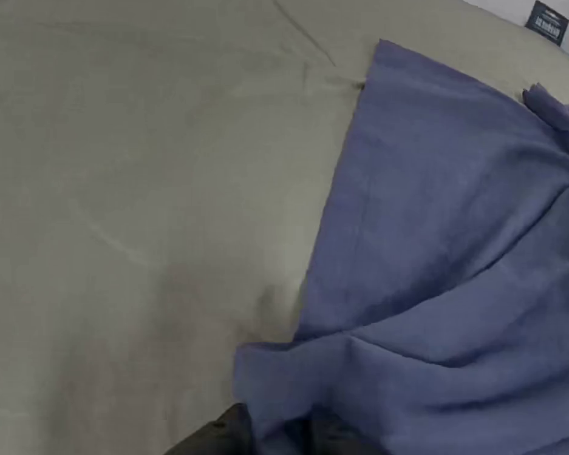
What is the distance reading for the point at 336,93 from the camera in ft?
0.780

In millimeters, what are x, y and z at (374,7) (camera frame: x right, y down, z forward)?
(130, -327, 434)

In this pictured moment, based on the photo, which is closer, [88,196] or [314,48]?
[88,196]

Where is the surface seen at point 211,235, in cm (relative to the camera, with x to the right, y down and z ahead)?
(-3.3, 0.3, 15.3)

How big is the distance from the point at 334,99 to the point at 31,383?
0.790 feet

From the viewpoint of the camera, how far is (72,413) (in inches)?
4.00

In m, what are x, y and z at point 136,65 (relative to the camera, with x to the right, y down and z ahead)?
(-0.111, -0.125, 0.230)

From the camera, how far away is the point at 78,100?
0.199m

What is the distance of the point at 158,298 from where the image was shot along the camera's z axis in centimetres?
13.3

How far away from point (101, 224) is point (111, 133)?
67 millimetres

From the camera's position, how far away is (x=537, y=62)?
51.6cm

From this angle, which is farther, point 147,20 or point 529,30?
point 529,30

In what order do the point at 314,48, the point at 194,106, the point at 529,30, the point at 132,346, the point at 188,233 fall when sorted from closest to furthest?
the point at 132,346 → the point at 188,233 → the point at 194,106 → the point at 314,48 → the point at 529,30

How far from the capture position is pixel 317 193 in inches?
6.98

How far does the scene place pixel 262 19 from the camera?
315mm

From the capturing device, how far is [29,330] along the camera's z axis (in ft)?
0.374

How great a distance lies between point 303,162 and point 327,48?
165mm

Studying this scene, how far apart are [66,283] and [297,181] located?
12.3 centimetres

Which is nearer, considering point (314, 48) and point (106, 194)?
point (106, 194)

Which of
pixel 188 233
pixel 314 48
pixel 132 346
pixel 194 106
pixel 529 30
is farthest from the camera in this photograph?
pixel 529 30

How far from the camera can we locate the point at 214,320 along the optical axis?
0.131 meters

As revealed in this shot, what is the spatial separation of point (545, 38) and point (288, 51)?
3.996 feet

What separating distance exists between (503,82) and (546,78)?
226 millimetres
